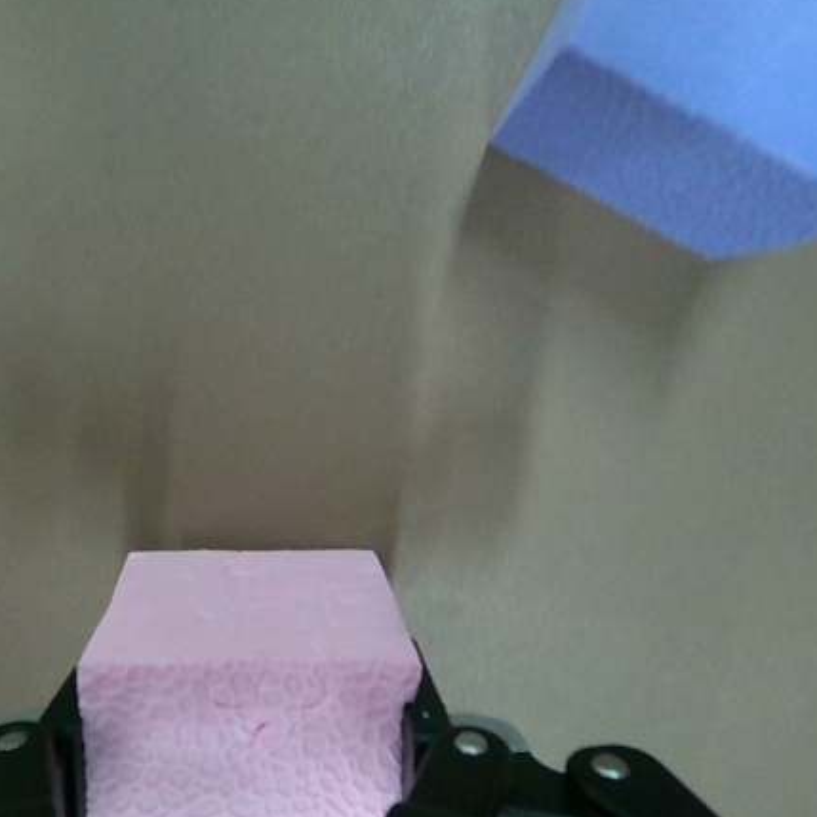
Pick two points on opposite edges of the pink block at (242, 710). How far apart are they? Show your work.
Physical size ≈ 5.3 cm
Endpoints: (83, 712), (401, 709)
Size in pixels = √((401 - 83)² + (712 - 709)²) = 318 px
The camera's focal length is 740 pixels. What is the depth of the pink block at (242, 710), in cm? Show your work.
Distance from the camera = focal length × physical size / size in pixels = 740 × 5.3 / 318 = 12.3 cm
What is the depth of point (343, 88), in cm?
17.4
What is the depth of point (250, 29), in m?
0.173
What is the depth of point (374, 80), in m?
0.173
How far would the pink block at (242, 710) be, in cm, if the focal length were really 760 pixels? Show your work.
Distance from the camera = focal length × physical size / size in pixels = 760 × 5.3 / 318 = 12.7 cm
